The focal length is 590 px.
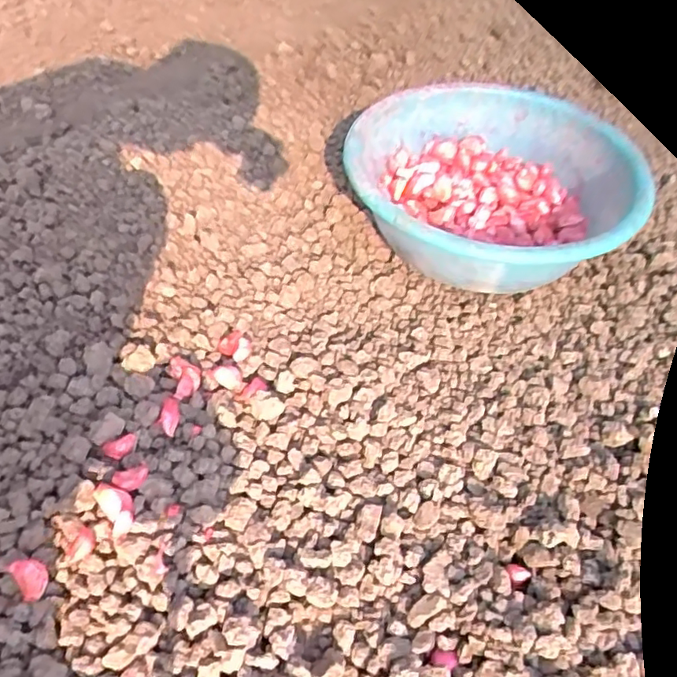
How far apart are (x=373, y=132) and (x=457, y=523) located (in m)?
0.435

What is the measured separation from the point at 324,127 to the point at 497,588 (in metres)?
0.640

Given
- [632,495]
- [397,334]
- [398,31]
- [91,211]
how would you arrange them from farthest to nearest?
[398,31] → [91,211] → [397,334] → [632,495]

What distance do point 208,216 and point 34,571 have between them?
416 mm

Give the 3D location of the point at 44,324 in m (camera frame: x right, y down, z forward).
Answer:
(-0.296, -0.014, 0.593)

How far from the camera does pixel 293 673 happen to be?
0.400 m

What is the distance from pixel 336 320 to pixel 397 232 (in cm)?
11.4

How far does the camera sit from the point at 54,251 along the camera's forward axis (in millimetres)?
652

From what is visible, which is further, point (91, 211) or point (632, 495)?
point (91, 211)

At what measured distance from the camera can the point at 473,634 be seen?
417mm

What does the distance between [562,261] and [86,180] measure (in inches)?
22.72

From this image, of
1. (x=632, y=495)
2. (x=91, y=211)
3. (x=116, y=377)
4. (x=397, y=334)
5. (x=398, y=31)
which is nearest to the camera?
(x=632, y=495)

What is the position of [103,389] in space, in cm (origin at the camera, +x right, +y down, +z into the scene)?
(-21.4, 4.6, 53.6)

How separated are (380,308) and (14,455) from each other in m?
0.365

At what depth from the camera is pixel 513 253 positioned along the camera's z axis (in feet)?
1.754

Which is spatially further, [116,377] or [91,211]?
[91,211]

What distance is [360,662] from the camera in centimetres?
40.7

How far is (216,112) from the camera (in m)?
0.846

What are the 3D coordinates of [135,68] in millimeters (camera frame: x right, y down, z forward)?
(-373, -494, 1079)

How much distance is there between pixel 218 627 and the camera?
1.342 ft

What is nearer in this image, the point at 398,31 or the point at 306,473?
the point at 306,473

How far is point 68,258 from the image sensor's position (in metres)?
0.645

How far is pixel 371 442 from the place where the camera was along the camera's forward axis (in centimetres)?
51.8
